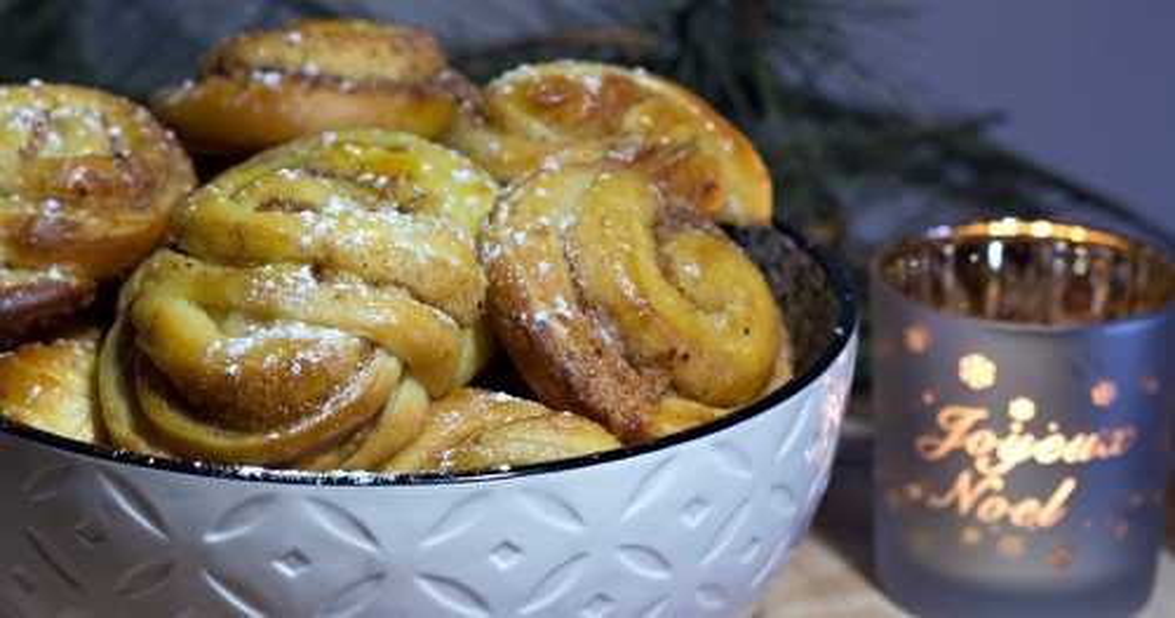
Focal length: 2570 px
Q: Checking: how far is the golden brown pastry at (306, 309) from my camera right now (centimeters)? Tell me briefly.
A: In camera coordinates, the golden brown pastry at (306, 309) has a depth of 51.0 cm.
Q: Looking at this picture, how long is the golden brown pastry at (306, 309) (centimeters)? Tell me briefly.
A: At its longest, the golden brown pastry at (306, 309) measures roughly 9.2 cm.
